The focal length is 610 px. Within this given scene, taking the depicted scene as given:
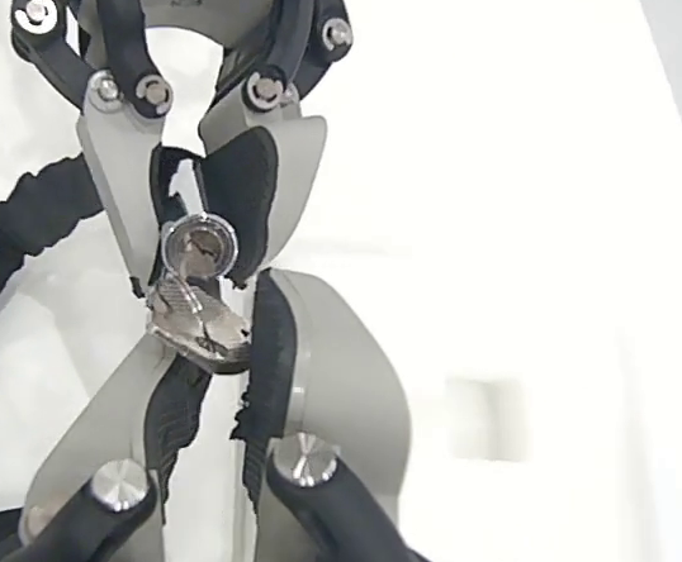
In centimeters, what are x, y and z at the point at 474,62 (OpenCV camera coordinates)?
(8.1, -13.8, 41.7)

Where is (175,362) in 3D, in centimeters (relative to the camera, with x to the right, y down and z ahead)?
(-3.3, 1.6, 11.3)

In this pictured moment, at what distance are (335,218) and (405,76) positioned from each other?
11.2cm

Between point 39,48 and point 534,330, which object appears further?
point 534,330

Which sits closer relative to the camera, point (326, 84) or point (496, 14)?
point (326, 84)

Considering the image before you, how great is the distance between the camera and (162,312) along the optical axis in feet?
0.386

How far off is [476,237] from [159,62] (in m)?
0.206

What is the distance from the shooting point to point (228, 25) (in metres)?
0.174

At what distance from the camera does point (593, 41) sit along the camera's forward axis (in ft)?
1.514

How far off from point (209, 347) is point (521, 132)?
34.2cm

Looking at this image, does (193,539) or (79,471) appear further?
(193,539)

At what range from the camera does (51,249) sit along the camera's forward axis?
0.281m

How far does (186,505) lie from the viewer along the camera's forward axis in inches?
10.52

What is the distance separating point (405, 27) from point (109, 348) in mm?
276

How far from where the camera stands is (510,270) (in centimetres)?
37.3

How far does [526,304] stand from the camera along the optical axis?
14.38 inches

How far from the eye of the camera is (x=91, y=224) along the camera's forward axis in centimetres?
29.3

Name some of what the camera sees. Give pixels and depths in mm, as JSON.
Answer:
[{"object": "keyhole", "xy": [199, 248], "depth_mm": 144}]
